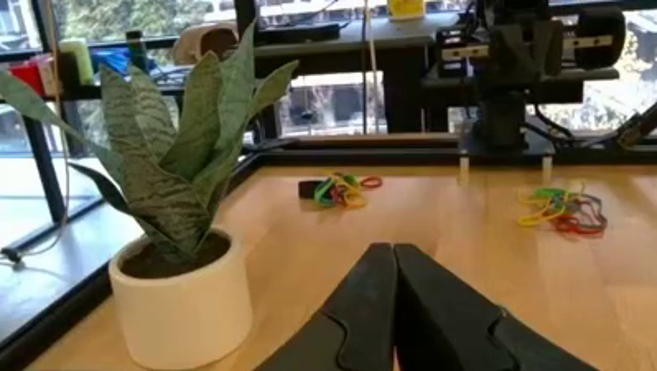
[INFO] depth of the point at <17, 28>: 382.7 centimeters
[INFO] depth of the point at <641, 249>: 48.5 centimeters
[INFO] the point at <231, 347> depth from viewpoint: 40.3 centimeters
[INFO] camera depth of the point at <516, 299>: 43.1 centimeters
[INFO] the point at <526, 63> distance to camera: 51.3 centimeters
